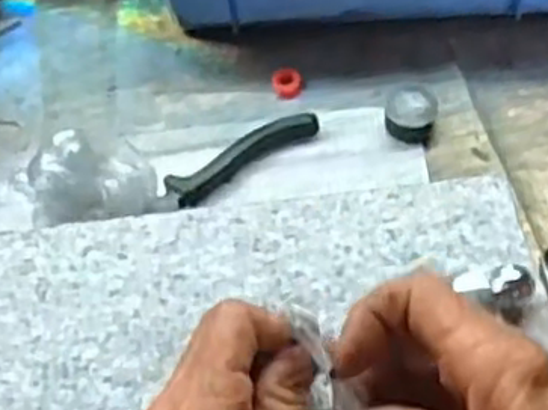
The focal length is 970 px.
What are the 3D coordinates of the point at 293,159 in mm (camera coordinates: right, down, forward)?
(11, -27, 560)

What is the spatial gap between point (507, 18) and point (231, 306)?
35.6cm

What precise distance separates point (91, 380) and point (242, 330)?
110 mm

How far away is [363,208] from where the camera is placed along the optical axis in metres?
0.443

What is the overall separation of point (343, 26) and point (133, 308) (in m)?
0.275

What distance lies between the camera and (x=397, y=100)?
554mm

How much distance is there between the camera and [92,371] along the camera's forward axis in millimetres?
409

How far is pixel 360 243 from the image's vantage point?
433 millimetres

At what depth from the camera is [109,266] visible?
438 mm

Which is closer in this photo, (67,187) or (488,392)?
(488,392)

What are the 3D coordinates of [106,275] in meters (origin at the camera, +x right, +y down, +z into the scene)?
(-0.074, 0.031, 0.435)

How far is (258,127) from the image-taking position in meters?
0.570

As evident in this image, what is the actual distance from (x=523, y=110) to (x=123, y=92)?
24.5 centimetres

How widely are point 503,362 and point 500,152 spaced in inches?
11.04

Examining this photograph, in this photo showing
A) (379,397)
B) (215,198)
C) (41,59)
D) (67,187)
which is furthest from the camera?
(41,59)

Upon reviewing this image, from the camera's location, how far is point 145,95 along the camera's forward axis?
0.605 m

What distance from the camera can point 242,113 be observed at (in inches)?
23.13

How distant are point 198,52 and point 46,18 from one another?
112 millimetres

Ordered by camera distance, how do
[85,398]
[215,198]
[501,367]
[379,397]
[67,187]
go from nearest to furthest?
[501,367] < [379,397] < [85,398] < [67,187] < [215,198]

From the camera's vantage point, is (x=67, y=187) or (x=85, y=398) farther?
(x=67, y=187)

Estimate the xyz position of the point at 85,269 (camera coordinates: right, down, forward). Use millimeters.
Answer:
(-84, 29, 439)

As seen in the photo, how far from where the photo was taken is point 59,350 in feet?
1.365
